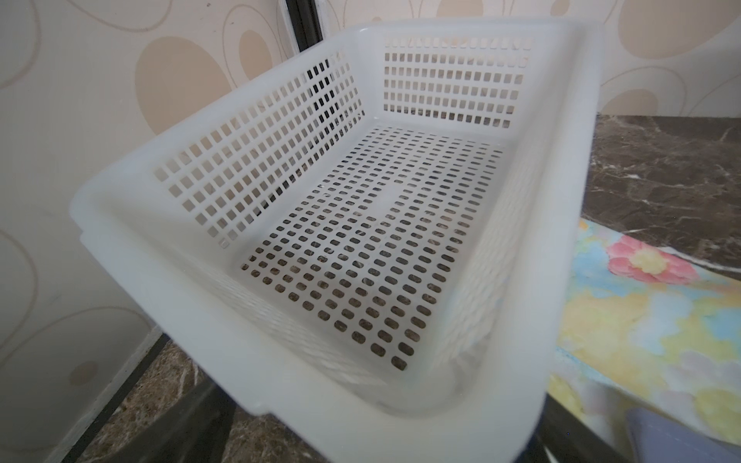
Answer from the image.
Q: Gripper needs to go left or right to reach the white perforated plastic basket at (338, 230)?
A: Should be left.
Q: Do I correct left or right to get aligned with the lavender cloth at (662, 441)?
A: Going by the photo, right.
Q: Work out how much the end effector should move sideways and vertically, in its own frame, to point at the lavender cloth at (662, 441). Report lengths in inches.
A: You'd move 5.8in to the right and 2.3in down.
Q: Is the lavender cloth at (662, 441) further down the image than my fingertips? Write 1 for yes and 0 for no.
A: 1.
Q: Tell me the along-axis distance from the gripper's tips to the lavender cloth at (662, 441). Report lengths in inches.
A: 0.3in along the approach axis.
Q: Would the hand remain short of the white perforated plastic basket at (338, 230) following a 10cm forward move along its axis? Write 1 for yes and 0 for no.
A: 1
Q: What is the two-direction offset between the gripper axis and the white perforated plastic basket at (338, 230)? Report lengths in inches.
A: Go 1.1in to the left and 0.9in down.
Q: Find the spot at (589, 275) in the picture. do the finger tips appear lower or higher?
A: In the picture, the finger tips appear lower than the spot at (589, 275).
